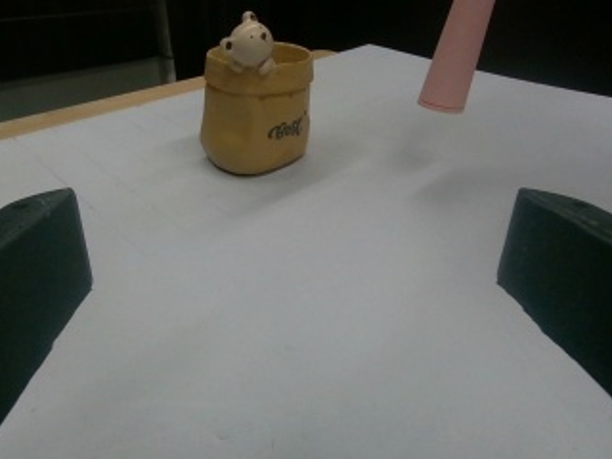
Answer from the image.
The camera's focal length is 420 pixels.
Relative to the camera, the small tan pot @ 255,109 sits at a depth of 27.6 cm.
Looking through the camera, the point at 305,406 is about 16.0 cm away.
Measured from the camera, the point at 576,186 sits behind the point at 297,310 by 12.4 cm.
